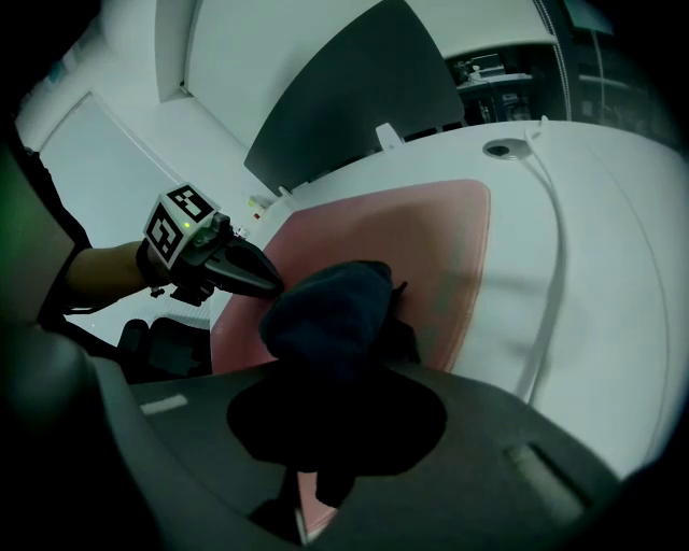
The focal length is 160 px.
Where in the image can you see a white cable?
(559, 259)

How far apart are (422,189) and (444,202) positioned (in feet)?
0.13

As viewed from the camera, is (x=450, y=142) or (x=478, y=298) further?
(x=450, y=142)

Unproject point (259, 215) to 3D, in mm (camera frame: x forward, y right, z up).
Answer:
(797, -460, 315)

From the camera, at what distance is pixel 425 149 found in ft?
0.70

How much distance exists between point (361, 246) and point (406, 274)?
66mm

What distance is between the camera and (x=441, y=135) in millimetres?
210

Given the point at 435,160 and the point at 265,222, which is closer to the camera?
the point at 435,160

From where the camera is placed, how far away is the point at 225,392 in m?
0.04

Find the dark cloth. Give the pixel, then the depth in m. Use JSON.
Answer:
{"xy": [324, 307], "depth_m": 0.084}

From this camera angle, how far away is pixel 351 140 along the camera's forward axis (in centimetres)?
31.4

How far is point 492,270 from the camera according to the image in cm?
8.2

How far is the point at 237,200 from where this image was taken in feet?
2.39

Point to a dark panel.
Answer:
(345, 96)

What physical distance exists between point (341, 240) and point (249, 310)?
20.1cm

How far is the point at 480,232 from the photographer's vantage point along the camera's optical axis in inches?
3.85

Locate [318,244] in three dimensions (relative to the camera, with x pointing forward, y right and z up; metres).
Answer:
(0.234, -0.039, 0.043)

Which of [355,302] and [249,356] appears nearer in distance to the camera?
[355,302]

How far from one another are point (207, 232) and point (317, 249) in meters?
0.15

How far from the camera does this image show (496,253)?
0.08 m
